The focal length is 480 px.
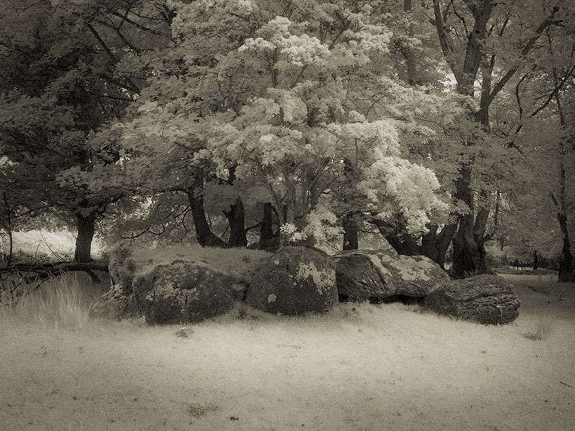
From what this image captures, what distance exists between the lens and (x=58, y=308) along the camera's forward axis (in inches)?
335

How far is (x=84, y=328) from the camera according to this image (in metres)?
7.89

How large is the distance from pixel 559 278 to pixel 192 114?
16136 mm

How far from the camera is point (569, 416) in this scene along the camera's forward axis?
227 inches

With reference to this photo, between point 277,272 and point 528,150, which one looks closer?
point 277,272

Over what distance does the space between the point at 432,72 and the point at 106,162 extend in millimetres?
11474

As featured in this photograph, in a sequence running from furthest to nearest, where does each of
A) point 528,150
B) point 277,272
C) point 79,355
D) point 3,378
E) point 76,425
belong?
point 528,150, point 277,272, point 79,355, point 3,378, point 76,425

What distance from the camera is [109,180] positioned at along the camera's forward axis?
42.6ft

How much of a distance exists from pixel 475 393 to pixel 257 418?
3076mm

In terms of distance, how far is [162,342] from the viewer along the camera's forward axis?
7.72 metres

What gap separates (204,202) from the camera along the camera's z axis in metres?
14.6

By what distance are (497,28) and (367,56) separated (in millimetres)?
10639

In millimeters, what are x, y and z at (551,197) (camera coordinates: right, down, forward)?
(9643, -656, 17366)

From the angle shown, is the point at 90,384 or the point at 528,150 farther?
the point at 528,150

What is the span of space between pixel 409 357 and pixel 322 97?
18.0 ft

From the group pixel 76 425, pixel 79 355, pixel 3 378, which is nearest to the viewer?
pixel 76 425

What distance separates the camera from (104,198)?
1528 cm

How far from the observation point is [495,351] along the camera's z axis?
854cm

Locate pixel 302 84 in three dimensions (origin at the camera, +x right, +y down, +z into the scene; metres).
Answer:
(0.31, -2.63, 9.65)

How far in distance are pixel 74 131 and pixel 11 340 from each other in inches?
357

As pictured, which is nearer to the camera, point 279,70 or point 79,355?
point 79,355

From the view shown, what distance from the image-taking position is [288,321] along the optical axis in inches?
378

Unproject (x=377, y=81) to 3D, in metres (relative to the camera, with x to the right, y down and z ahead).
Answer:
(2.09, -3.11, 11.09)
